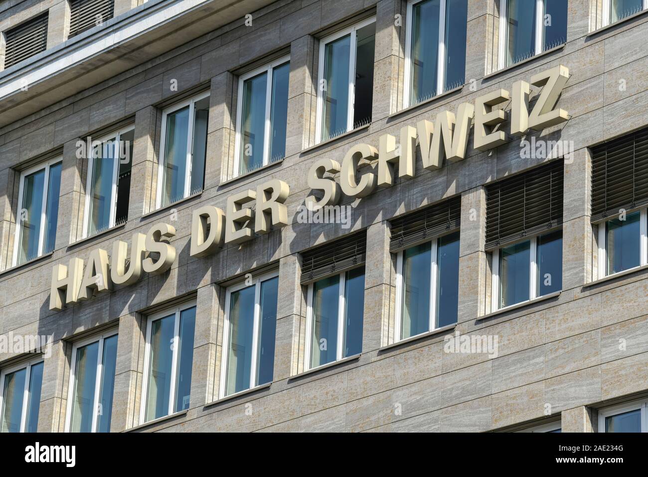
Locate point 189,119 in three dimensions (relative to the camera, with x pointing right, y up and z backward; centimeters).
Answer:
(-314, 278, -4091)

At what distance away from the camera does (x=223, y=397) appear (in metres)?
37.2

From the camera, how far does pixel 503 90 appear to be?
3359 cm

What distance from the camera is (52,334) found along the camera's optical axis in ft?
136

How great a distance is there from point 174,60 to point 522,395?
14.2 m

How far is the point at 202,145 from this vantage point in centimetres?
4050

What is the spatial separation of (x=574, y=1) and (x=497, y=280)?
18.2ft

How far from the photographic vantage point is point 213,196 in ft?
128

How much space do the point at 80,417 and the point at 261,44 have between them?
965cm

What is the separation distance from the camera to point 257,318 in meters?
37.6

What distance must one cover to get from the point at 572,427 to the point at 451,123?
23.4 feet

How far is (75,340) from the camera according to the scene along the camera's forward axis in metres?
41.4

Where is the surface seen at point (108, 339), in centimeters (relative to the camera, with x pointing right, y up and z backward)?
(-504, -235, -4084)

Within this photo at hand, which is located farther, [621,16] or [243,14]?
[243,14]

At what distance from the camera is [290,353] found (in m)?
36.0

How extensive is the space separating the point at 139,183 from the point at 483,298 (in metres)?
11.2

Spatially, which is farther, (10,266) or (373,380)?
(10,266)

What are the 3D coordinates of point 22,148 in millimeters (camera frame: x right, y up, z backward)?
(-7722, 2289, -44719)

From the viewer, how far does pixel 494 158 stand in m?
33.7

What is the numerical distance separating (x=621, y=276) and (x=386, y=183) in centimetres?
612
